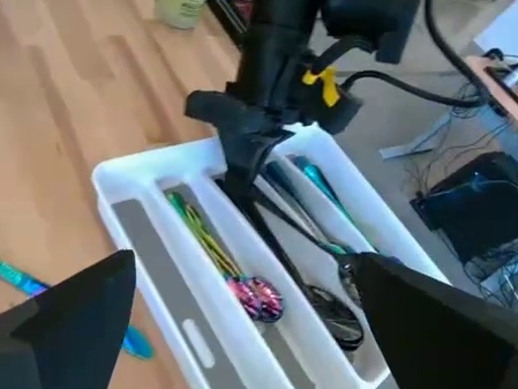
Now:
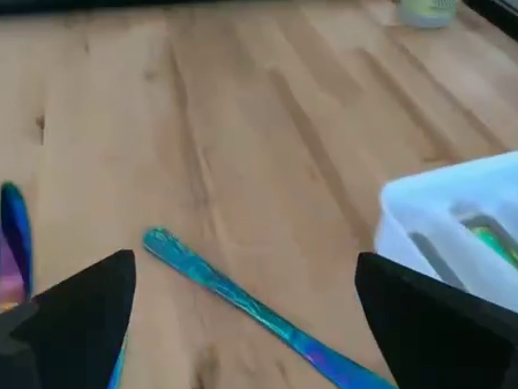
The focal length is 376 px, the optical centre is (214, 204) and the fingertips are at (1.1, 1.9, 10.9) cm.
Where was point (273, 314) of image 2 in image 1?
[8, 267]
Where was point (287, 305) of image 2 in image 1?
[22, 258]
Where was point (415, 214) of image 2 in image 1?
[128, 185]
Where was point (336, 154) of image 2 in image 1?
[80, 132]
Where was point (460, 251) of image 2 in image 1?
[160, 212]
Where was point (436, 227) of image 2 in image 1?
[145, 195]
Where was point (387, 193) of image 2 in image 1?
[97, 172]
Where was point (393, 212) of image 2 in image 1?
[103, 188]
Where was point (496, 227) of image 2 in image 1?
[186, 193]
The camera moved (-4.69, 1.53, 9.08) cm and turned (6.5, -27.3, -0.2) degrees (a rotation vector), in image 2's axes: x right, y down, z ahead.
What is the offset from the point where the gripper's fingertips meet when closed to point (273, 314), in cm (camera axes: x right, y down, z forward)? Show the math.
Same point in image 1: (8, 267)
Lens distortion: small
Corrected for the turn = (8, 267) rotated by (-6.5, 27.3, 0.2) degrees = (202, 301)
Parallax in x = 202 - 273 = -71 px
Pixels from centre = 202 - 214 = -12 px
Depth = (focal length * move right - pixels from centre * move ahead) / parallax = (376 * (-4.69) - (-12) * 9.08) / (-71) = (-1763.44 - (-108.96)) / (-71) = -1654.48 / (-71) = 23.3 cm
Right of the camera = (x - centre x) * depth / focal length = (273 - 214) * 23.3 / 376 = 3.7 cm
Down from the camera = (y - centre y) * depth / focal length = (314 - 204) * 23.3 / 376 = 6.8 cm
From the fingertips = (right, down, depth) - fingertips = (3.7, 6.8, 23.3) - (1.1, 1.9, 10.9) = (2.6, 4.9, 12.4) cm
If I closed now, would that point be between the fingertips? no
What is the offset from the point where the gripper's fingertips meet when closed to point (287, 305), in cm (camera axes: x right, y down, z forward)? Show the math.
Same point in image 1: (22, 258)
Lens distortion: small
Corrected for the turn = (22, 258) rotated by (-6.5, 27.3, 0.2) degrees = (214, 294)
Parallax in x = 214 - 287 = -73 px
Pixels from centre = 214 - 214 = 0 px
Depth = (focal length * move right - pixels from centre * move ahead) / parallax = (376 * (-4.69) - 0 * 9.08) / (-73) = (-1763.44 - 0) / (-73) = -1763.44 / (-73) = 24.2 cm
Right of the camera = (x - centre x) * depth / focal length = (287 - 214) * 24.2 / 376 = 4.7 cm
Down from the camera = (y - centre y) * depth / focal length = (305 - 204) * 24.2 / 376 = 6.5 cm
From the fingertips = (right, down, depth) - fingertips = (4.7, 6.5, 24.2) - (1.1, 1.9, 10.9) = (3.6, 4.6, 13.3) cm
If I closed now, would that point be between the fingertips? no
